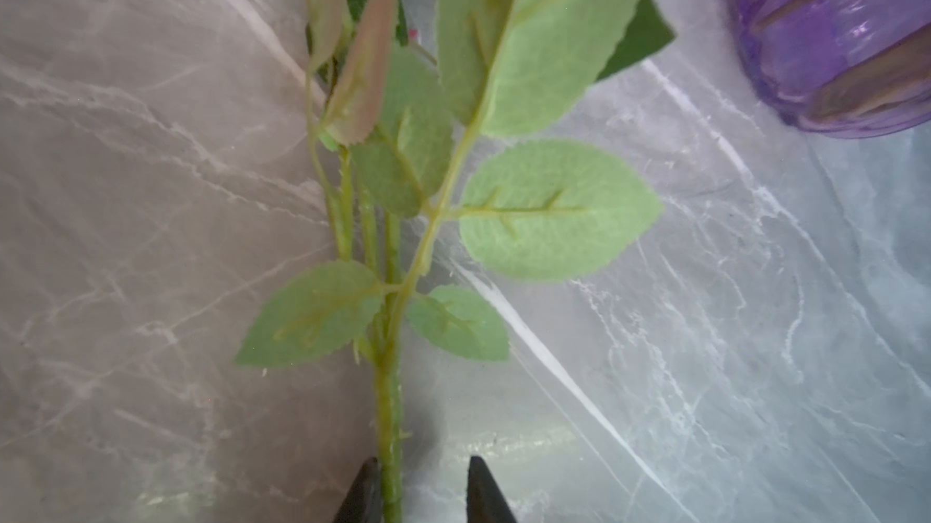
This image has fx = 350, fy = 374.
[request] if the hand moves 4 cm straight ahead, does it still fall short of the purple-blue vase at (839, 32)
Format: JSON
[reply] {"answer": true}
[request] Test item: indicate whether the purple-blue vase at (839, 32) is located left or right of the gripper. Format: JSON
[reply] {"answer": "right"}
